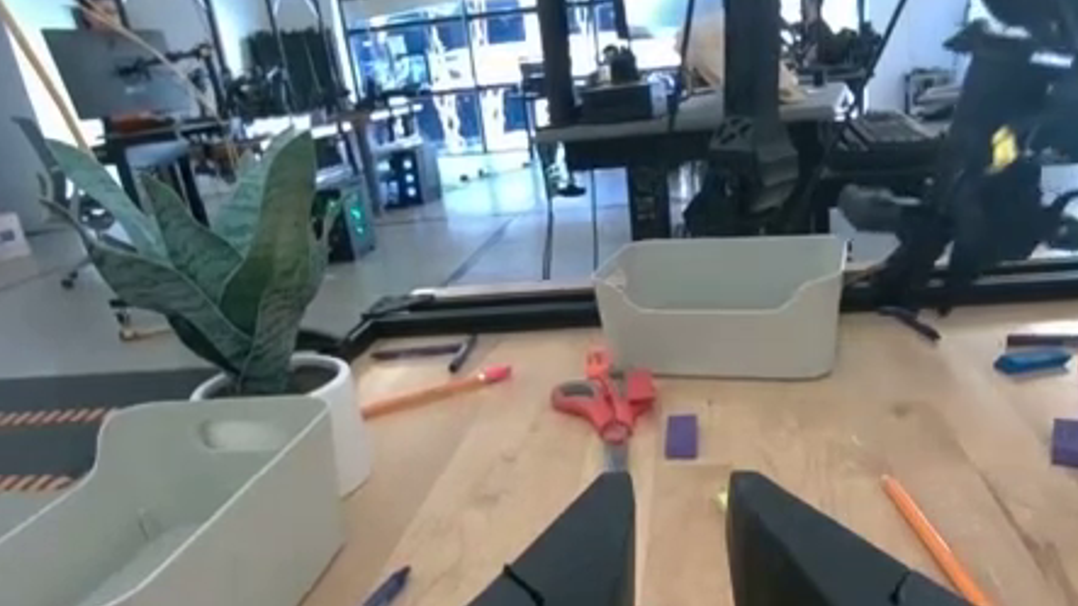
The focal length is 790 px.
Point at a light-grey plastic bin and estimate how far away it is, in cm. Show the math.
Pixel: (704, 329)
Opposite edges: (599, 307), (838, 307)
Span in pixels = 838 − 599 = 239 px
Real span ≈ 17.4 cm
Distance from the camera = focal length × real span / span in pixels = 790 × 17.4 / 239 = 57.5 cm
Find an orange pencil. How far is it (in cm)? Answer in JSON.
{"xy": [904, 502], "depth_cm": 41.9}
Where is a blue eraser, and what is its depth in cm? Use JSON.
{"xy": [1071, 429], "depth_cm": 47.5}
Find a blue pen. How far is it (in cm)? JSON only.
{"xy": [378, 599], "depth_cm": 38.8}
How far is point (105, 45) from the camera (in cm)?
362.5
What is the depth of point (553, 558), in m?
0.078
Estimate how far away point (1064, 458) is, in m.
0.450
